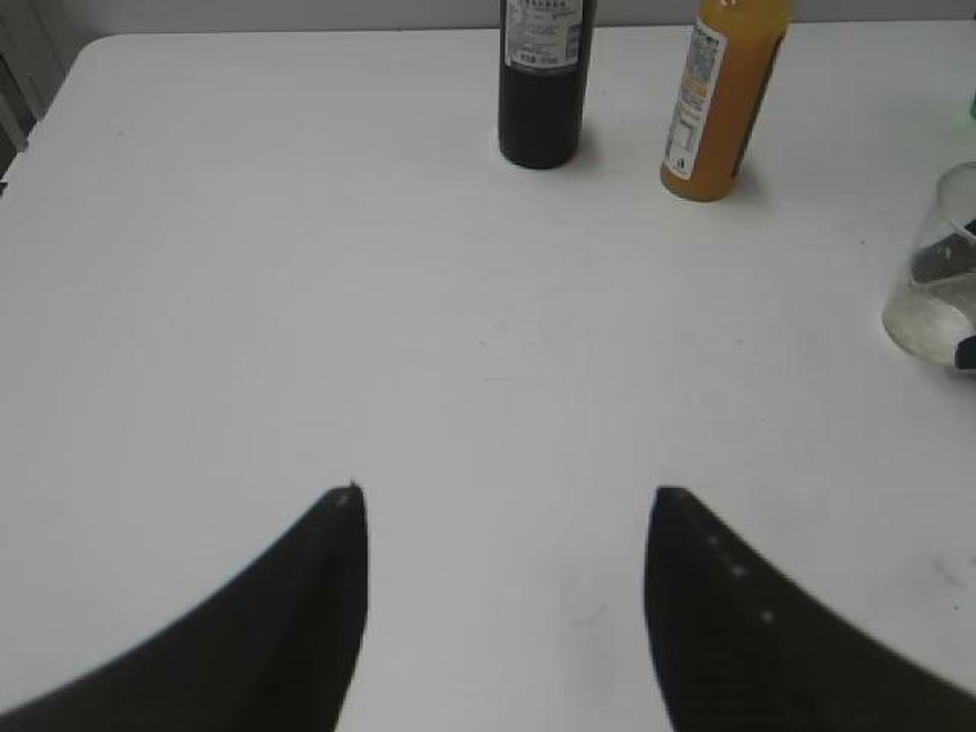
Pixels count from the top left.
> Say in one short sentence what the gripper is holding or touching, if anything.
The gripper isn't holding or touching anything.
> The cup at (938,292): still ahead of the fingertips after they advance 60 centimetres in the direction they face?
No
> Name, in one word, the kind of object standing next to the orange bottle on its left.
bottle
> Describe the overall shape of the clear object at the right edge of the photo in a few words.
a hollow, open-topped cylinder
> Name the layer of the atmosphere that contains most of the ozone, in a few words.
the stratosphere
